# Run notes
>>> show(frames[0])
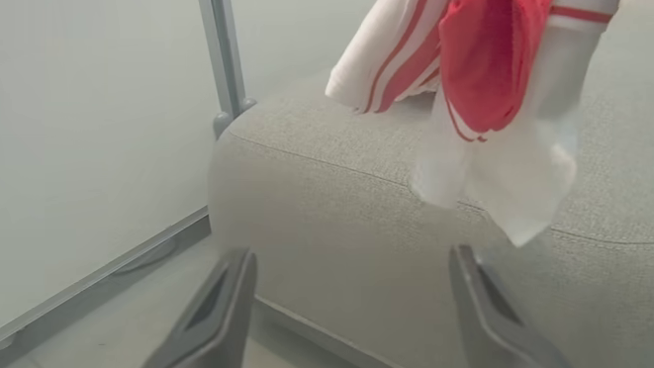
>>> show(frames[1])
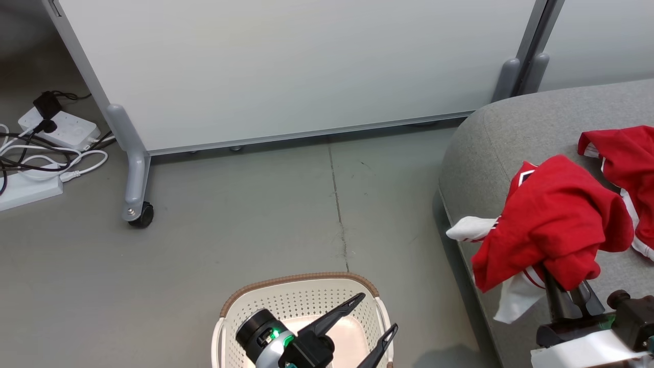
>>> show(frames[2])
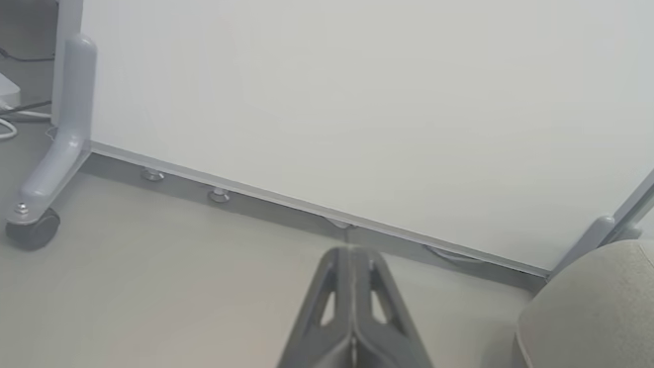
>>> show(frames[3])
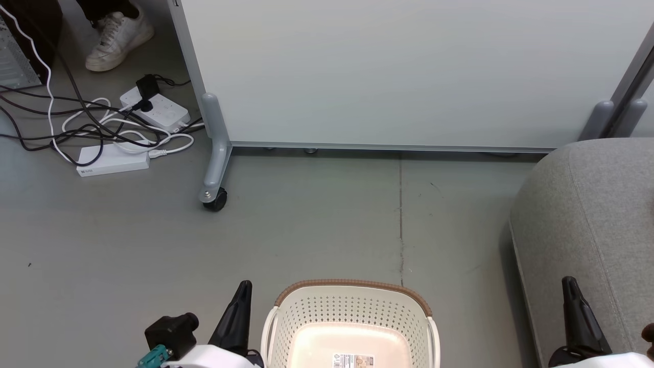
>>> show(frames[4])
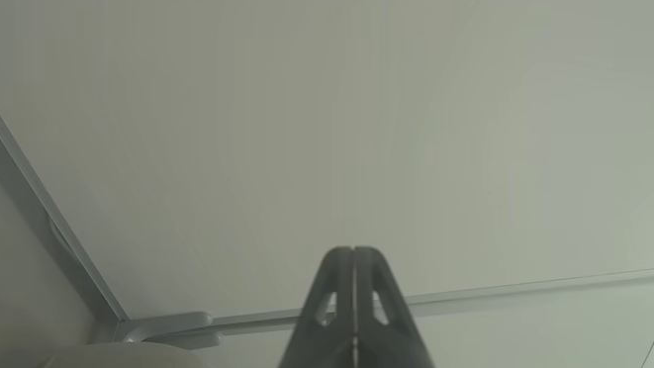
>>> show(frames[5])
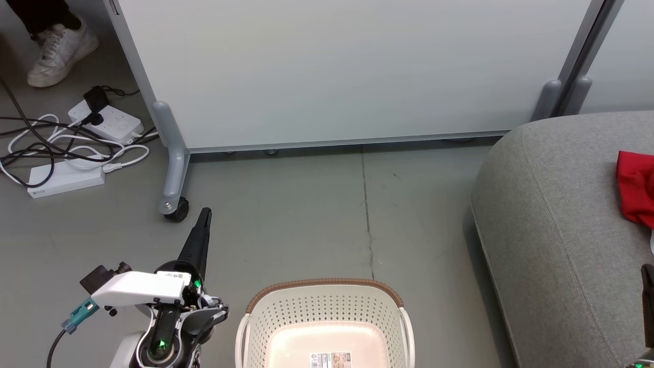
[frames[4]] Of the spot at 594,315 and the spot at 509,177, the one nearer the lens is the spot at 509,177.
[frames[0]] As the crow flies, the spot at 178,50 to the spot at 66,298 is 41 centimeters.
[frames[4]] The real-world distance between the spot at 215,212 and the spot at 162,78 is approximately 24 centimeters.
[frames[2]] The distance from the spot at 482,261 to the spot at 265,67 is 55 centimeters.
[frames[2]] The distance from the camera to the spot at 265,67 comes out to 67 centimeters.
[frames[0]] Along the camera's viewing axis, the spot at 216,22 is 82 centimeters out.
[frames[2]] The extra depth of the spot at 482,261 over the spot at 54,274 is 31 centimeters.
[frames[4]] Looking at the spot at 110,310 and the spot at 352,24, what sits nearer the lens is the spot at 352,24.
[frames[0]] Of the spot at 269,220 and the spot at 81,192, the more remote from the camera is the spot at 81,192.
